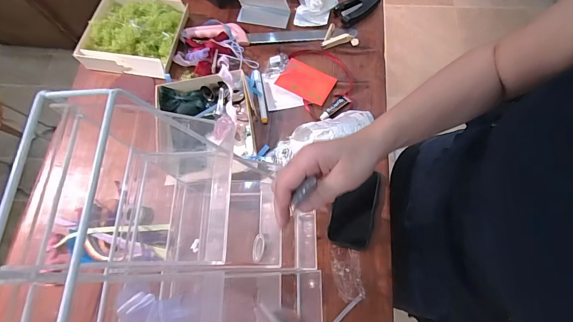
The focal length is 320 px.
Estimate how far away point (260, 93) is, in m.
0.68
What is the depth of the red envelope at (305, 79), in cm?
70.5
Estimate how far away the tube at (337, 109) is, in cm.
67.4
